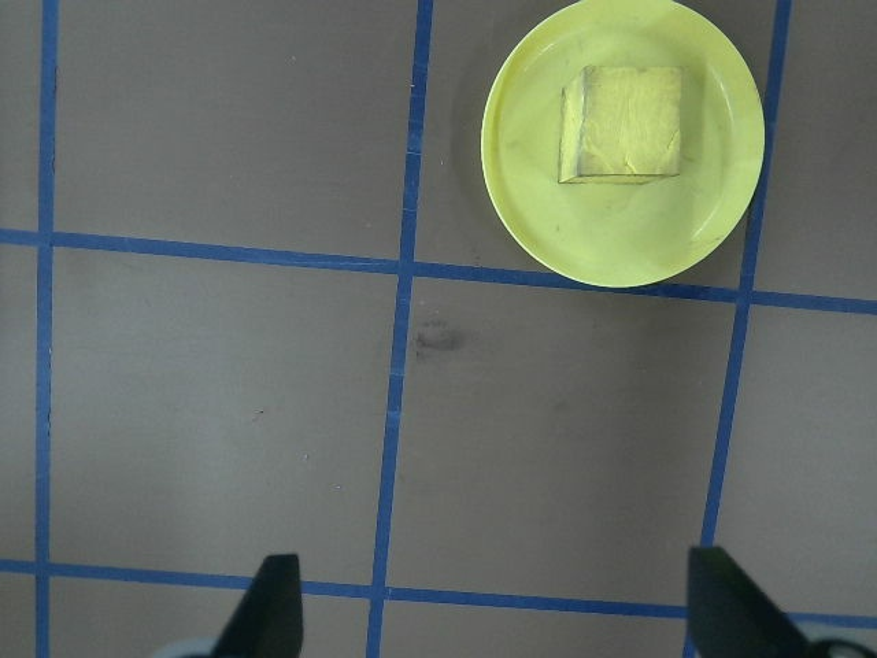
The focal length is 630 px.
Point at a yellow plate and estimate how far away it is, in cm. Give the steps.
Position in the image: (604, 233)
Edges: (481, 143), (762, 143)
Size in the image = 762 - 481 = 281 px
Real size: about 18.2 cm
Distance from the camera = focal length * real size / size in the image = 630 * 18.2 / 281 = 40.8 cm
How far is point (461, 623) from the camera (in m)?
0.469
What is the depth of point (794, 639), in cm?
10.9
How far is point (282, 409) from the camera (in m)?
0.443
